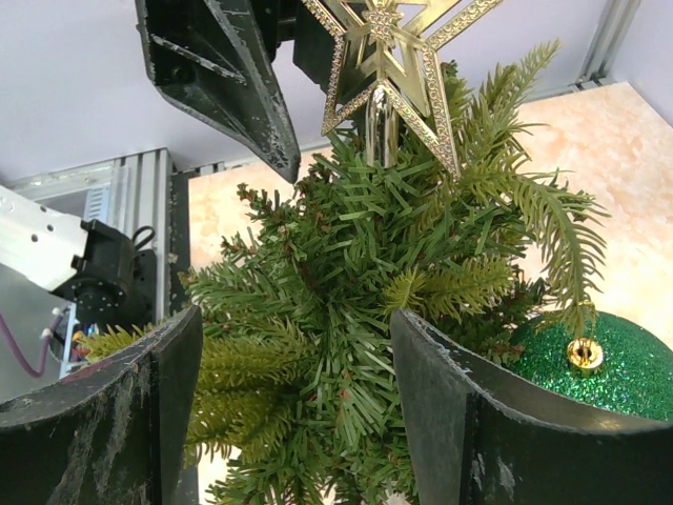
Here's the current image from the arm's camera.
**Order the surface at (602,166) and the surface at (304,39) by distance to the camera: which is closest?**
The surface at (304,39)

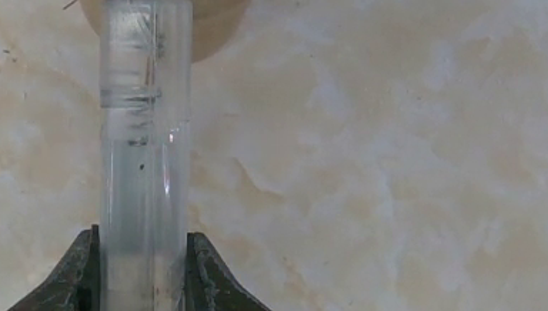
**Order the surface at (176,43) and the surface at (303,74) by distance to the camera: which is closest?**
The surface at (176,43)

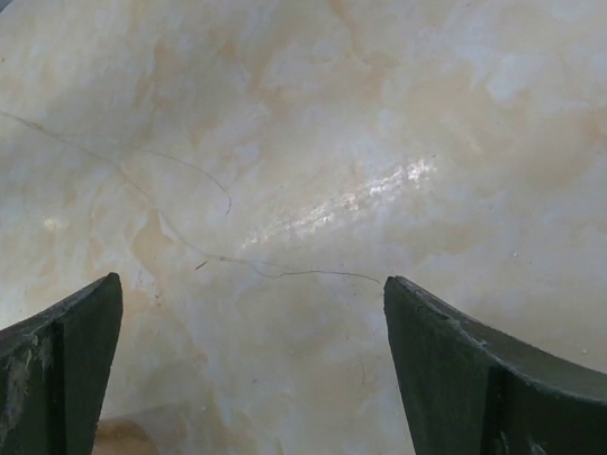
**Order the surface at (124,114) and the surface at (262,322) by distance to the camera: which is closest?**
The surface at (262,322)

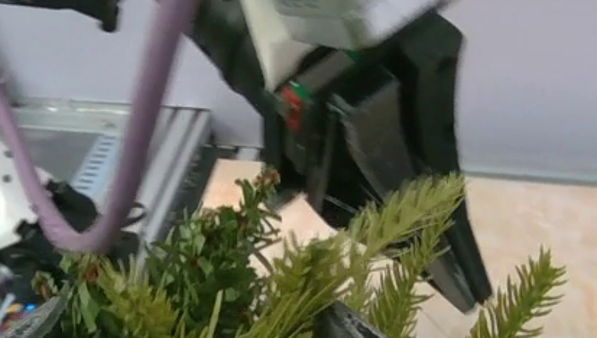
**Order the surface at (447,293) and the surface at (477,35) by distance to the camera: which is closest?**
The surface at (447,293)

